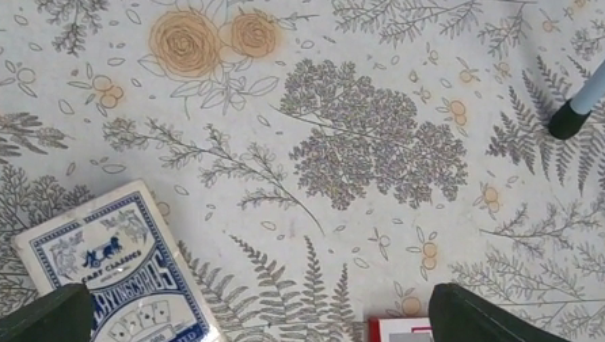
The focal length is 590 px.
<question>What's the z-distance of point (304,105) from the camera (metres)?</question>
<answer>about 0.345 meters</answer>
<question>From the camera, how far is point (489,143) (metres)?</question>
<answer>about 0.392 meters</answer>
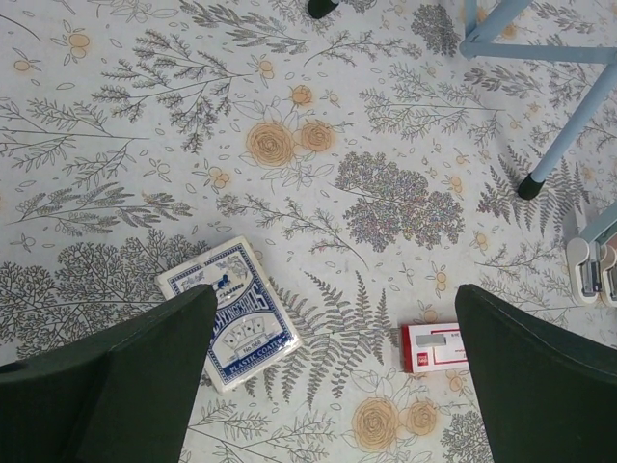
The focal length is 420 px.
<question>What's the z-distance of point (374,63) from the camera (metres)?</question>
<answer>about 0.392 meters</answer>
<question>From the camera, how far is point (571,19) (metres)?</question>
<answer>about 0.493 meters</answer>
